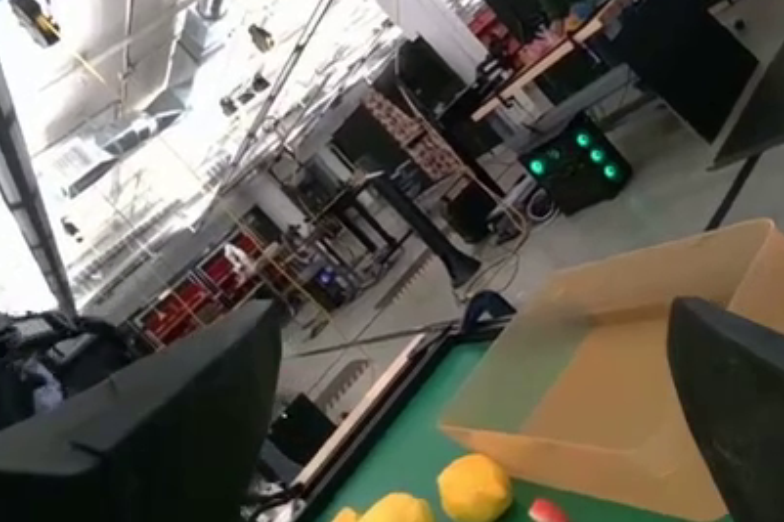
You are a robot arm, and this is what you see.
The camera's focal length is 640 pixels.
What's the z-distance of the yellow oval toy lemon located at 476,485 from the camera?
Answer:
47.8 cm
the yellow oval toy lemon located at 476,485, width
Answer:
5.2 cm
